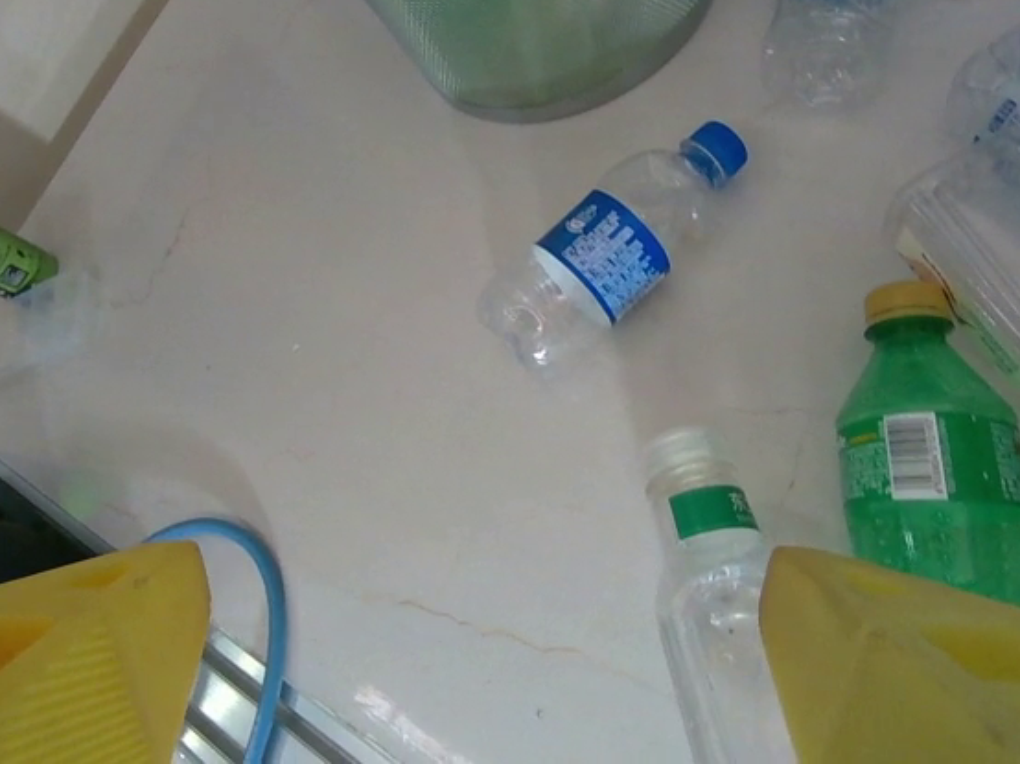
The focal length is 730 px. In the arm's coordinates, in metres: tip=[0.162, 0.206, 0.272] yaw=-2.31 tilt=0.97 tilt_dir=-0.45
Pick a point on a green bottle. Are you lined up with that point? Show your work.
Green bottle: pixel (930, 450)
Where the gripper would land if lowered vertically: (689, 638)
Gap right in the image ≈ 0.090 m
Gap up in the image ≈ 0.060 m
Image right, in the arm's axes = (cos(yaw), sin(yaw)) = (cos(-2.31), sin(-2.31)) = (-0.674, -0.739)
Image up, in the arm's axes = (-sin(yaw), cos(yaw)) = (0.739, -0.674)
Move = gap right × image right + gap up × image up = 0.090 × (-0.674, -0.739) + 0.060 × (0.739, -0.674) = (-0.016, -0.107) m
New position = tip + move = (0.162, 0.206) + (-0.016, -0.107) = (0.146, 0.099) m
Length of the move = √((-0.016)² + (-0.107)²) = 0.108 m
Lined up (within 0.02 m)? 0.108 ≥ 0.02, so no
